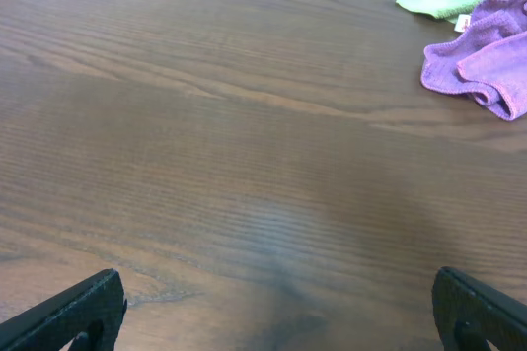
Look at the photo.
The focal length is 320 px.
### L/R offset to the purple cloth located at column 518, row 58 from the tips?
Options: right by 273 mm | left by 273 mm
right by 273 mm

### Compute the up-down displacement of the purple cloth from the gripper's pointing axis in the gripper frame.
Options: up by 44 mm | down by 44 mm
up by 44 mm

